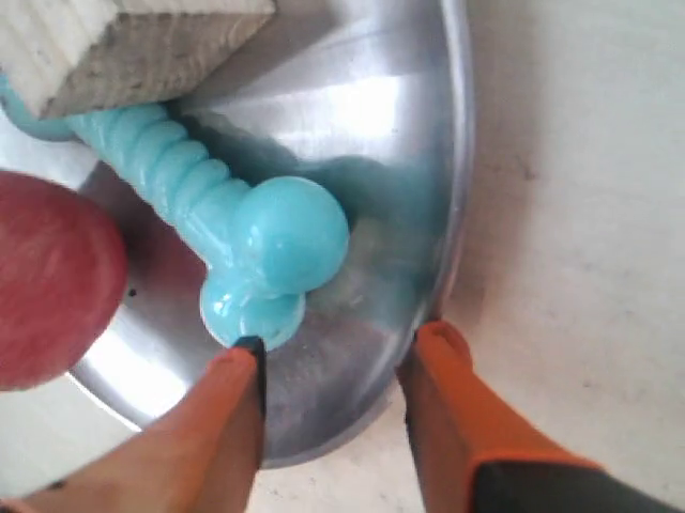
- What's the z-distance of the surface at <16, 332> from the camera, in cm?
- 13.9 centimetres.
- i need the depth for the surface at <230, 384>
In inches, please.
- 3.6 inches.
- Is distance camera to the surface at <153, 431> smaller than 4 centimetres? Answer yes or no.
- No.
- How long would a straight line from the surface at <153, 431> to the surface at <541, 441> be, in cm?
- 5.6 centimetres.
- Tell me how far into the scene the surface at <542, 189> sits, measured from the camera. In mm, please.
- 114 millimetres.
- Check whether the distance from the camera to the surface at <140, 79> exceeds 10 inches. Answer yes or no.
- No.
